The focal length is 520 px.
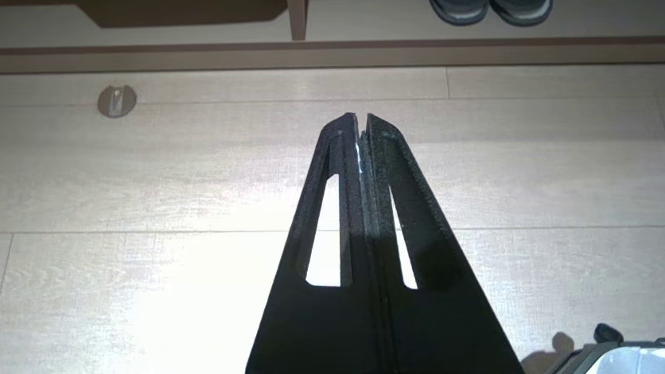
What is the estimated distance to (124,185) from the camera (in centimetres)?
72.7

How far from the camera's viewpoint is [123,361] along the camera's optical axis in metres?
0.65

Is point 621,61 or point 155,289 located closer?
point 155,289

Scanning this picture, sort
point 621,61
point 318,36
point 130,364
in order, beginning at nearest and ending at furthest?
point 130,364 < point 318,36 < point 621,61

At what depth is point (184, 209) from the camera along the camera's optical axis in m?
0.72

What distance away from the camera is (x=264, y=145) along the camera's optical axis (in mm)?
748

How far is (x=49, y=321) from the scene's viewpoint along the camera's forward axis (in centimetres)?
66.9

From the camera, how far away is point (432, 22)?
28.68 inches

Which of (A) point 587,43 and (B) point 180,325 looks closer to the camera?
(B) point 180,325

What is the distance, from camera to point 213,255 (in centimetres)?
69.5

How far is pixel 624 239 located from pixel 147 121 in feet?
2.25

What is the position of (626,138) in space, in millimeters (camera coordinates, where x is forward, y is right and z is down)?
(754, 419, -70)

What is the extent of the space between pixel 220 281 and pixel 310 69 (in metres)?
0.34

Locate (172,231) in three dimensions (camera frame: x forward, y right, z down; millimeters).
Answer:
(706, -219, 61)

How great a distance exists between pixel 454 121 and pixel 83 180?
540mm

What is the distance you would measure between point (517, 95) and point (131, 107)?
1.889 feet

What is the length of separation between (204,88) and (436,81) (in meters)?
0.35

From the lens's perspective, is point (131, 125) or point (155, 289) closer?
point (155, 289)

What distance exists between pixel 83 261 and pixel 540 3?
71.5 cm

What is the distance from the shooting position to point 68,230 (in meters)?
0.71

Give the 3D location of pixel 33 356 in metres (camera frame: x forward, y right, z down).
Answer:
(0.656, -0.379, 0.214)

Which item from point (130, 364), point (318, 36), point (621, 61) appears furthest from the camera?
point (621, 61)

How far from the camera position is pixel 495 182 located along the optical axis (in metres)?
0.73
